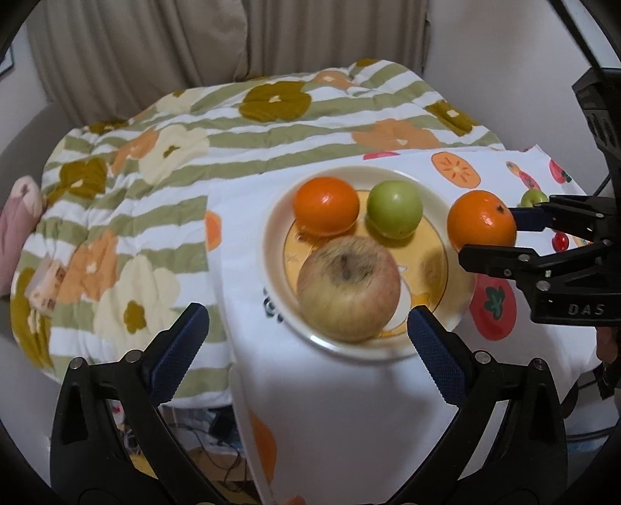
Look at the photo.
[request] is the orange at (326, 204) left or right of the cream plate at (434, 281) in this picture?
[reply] left
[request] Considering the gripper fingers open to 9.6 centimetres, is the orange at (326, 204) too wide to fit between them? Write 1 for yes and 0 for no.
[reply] 0
